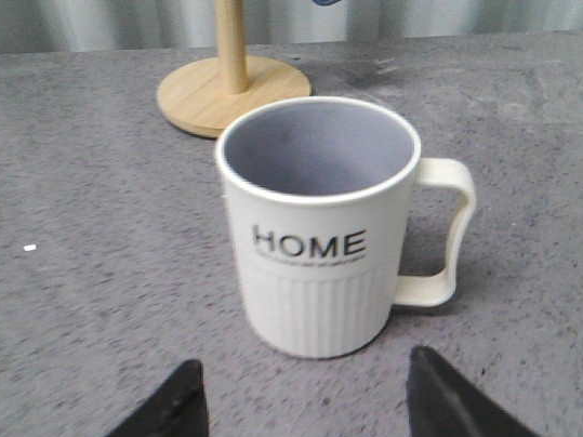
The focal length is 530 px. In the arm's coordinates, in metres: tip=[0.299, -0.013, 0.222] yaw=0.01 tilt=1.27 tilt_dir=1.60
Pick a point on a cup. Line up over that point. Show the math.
Cup: at (320, 172)
Where the gripper would land: below the image
Error right in the image ≈ 0.007 m
Error up in the image ≈ 0.140 m
Image right, in the arm's axes = (cos(yaw), sin(yaw)) = (cos(0.01), sin(0.01)) = (1.000, 0.010)
Image up, in the arm's axes = (-sin(yaw), cos(yaw)) = (-0.010, 1.000)
Move = error right × image right + error up × image up = 0.007 × (1.000, 0.010) + 0.140 × (-0.010, 1.000) = (0.006, 0.140) m
New position = tip + move = (0.299, -0.013) + (0.006, 0.140) = (0.305, 0.127) m
Length of the move = √(0.006² + 0.140²) = 0.140 m
Already lined up (within 0.02 m)? 0.140 ≥ 0.02, so no
